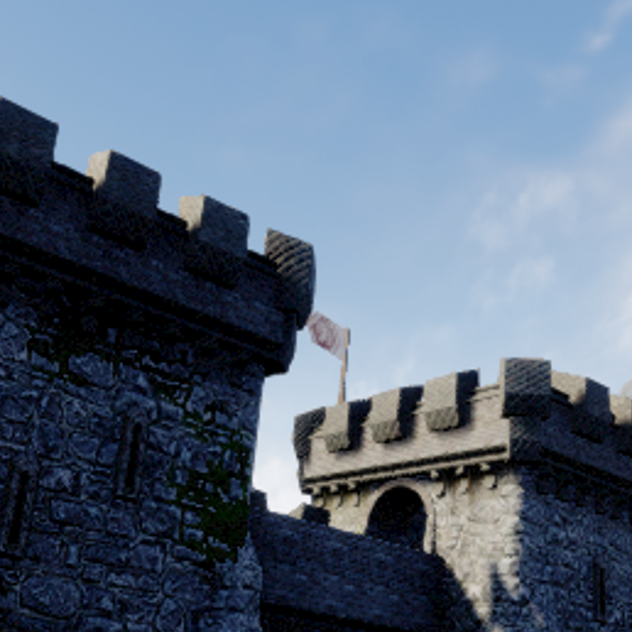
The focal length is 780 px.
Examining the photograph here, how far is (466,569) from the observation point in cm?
2551

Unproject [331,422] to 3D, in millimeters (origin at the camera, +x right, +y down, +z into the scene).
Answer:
(493, 4319, 31460)

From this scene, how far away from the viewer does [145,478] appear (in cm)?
1659

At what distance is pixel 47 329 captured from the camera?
16046mm

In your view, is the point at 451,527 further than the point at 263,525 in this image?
Yes

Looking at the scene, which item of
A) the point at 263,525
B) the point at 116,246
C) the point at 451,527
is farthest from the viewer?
the point at 451,527

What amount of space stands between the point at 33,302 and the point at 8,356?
1.36 meters

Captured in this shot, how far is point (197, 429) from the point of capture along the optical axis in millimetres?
17866

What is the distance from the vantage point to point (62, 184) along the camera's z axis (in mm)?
16749

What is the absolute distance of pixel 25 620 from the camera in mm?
13895

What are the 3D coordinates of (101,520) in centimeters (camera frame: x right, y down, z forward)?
(-450, 429, 1559)

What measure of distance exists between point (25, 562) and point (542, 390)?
17092 mm

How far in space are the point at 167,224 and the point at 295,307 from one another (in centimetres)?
378

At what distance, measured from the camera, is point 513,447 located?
83.4ft

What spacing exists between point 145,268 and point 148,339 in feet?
5.24

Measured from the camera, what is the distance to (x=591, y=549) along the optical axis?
26777 millimetres

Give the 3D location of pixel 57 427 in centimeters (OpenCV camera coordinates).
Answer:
(-539, 231, 1555)

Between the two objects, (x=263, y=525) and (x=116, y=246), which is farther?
(x=263, y=525)

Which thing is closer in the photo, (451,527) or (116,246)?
(116,246)

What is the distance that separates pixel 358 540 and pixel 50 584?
11.7 meters

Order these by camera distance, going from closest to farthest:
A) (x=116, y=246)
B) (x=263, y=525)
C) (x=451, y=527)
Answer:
(x=116, y=246), (x=263, y=525), (x=451, y=527)

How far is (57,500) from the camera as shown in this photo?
1507 cm

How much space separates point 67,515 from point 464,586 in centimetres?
1483
